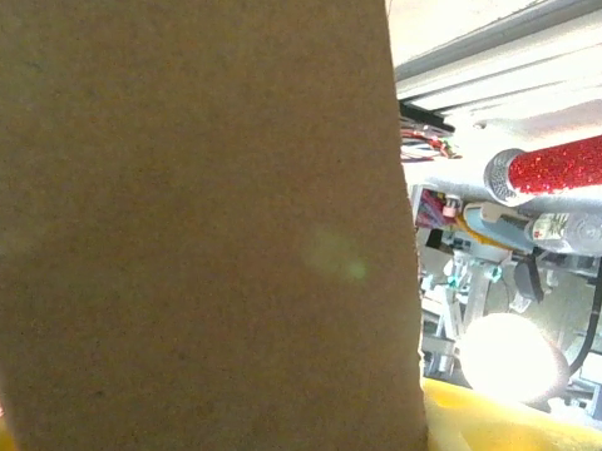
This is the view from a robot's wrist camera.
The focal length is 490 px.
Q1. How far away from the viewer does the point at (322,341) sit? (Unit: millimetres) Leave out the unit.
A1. 67

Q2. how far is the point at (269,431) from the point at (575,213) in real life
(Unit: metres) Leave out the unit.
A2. 0.774

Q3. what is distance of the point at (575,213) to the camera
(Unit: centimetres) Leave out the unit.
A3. 73.1

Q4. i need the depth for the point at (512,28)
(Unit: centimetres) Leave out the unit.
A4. 24.6

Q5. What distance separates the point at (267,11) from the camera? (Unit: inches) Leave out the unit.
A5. 2.3

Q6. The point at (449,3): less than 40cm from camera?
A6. yes

